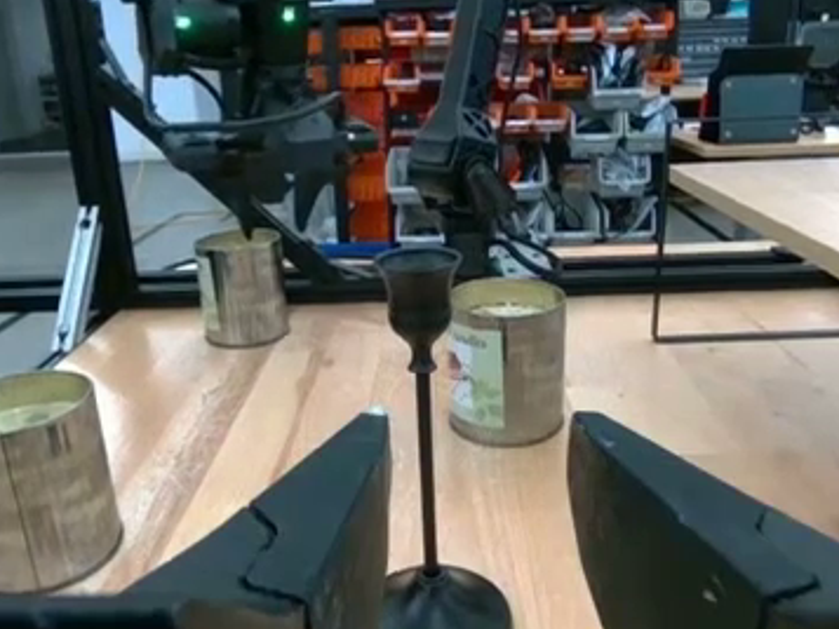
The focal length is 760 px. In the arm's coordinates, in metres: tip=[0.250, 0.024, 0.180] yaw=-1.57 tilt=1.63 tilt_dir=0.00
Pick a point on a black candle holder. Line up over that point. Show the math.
Black candle holder: at (447, 616)
Where the gripper would land: below the image
Error right in the image ≈ -0.002 m
Error up in the image ≈ 0.171 m
Image right, in the arm's axes = (cos(yaw), sin(yaw)) = (cos(-1.57), sin(-1.57)) = (0.001, -1.000)
Image up, in the arm's axes = (-sin(yaw), cos(yaw)) = (1.000, 0.001)
Move = error right * image right + error up * image up = -0.002 * (0.001, -1.000) + 0.171 * (1.000, 0.001) = (0.171, 0.002) m
Goal = tip + move = (0.250, 0.024) + (0.171, 0.002) = (0.421, 0.026) m
Distance to move = sqrt(0.171^2 + 0.002^2) = 0.171 m
Lined up already (within 0.02 m)? 0.171 >= 0.02, so no
